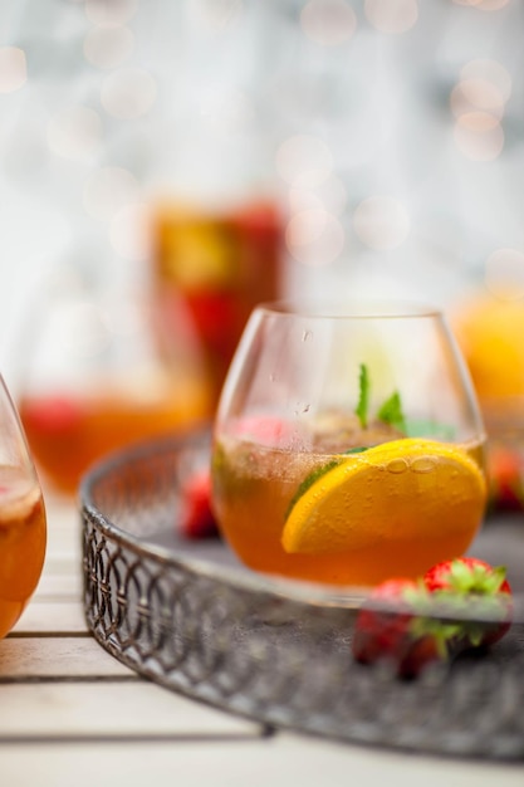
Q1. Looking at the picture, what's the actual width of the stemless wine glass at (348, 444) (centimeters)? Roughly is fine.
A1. 10 centimeters

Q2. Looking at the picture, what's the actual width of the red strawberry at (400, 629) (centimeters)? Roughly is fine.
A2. 3 centimeters

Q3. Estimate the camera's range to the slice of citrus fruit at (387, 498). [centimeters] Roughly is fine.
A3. 58 centimeters

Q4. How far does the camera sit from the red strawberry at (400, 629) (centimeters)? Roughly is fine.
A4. 52 centimeters

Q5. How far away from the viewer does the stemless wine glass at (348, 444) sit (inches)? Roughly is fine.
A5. 24 inches

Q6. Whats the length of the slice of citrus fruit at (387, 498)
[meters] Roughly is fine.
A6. 0.07 meters

